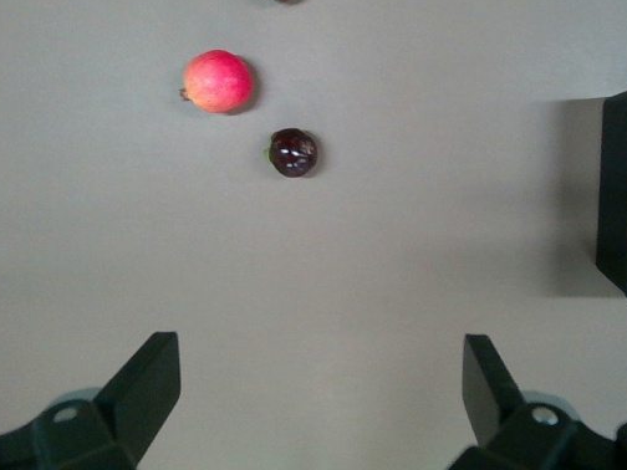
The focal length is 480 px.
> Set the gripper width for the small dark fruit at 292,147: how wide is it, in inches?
2.4 in
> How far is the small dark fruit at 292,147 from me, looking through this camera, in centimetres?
57.9 cm
